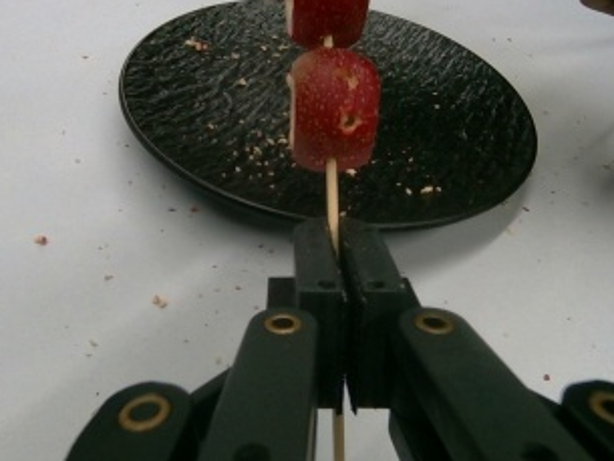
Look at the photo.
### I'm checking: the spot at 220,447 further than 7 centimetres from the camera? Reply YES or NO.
NO

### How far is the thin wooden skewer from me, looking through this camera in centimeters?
10.0

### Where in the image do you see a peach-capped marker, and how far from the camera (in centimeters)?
not visible

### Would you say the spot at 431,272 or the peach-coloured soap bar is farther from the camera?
no peach-coloured soap bar in this image

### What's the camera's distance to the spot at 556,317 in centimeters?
17.2

